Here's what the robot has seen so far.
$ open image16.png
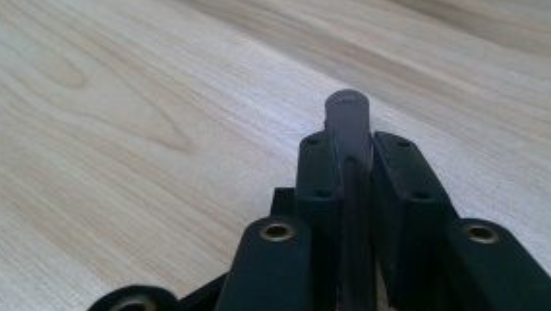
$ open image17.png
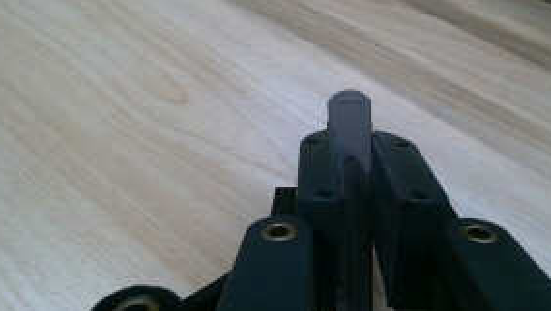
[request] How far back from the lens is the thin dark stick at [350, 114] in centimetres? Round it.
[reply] ~10 cm.
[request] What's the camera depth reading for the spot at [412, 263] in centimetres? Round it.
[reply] ~7 cm.
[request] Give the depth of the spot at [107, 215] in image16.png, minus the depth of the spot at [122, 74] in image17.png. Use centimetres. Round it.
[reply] -4 cm.
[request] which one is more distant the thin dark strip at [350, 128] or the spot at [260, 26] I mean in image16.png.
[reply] The spot at [260, 26].
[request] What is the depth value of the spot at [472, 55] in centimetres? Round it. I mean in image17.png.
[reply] ~14 cm.
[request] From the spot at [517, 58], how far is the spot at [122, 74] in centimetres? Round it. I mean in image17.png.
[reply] ~14 cm.
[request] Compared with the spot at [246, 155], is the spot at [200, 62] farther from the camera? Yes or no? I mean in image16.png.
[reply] Yes.
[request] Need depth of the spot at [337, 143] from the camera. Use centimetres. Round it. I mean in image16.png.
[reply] ~10 cm.
